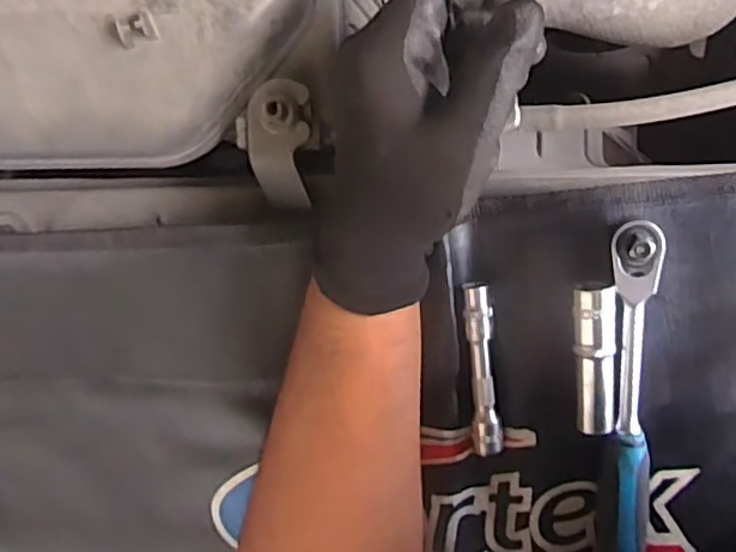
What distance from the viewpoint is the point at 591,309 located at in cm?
34.6

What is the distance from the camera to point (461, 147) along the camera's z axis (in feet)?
0.93

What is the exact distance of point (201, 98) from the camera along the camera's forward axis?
359 mm

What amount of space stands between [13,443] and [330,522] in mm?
232

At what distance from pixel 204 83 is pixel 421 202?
0.13m

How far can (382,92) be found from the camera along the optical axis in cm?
28.8

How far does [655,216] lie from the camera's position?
1.138ft

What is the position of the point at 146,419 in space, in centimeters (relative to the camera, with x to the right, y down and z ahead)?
(-12.6, 8.3, 43.8)

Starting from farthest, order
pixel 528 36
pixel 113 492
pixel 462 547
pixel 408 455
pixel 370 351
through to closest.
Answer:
pixel 113 492
pixel 462 547
pixel 408 455
pixel 370 351
pixel 528 36

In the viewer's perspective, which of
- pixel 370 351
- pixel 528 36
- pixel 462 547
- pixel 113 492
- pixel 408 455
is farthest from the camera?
pixel 113 492

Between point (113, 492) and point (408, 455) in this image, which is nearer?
point (408, 455)

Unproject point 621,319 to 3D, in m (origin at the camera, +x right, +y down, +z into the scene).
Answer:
(0.132, 0.022, 0.354)

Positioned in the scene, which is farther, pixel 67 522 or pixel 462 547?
pixel 67 522

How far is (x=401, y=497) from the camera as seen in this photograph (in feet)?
1.20

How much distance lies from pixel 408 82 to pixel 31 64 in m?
0.19

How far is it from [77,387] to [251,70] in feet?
0.72

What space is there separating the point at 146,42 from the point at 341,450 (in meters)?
0.21

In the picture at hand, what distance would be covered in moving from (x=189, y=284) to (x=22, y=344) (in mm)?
113

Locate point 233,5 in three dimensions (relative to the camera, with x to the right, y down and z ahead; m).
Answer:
(-0.061, -0.127, 0.338)

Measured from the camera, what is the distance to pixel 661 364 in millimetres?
357

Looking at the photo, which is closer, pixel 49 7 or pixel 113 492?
pixel 49 7

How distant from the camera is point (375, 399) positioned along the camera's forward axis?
0.34 meters

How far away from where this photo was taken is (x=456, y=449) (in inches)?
15.53
